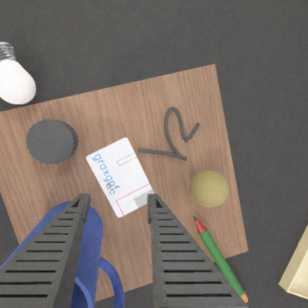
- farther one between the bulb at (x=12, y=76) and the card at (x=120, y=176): the card
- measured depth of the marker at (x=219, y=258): 25 cm
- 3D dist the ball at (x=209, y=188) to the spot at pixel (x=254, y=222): 12 cm
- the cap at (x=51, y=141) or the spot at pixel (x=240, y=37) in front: the cap at (x=51, y=141)
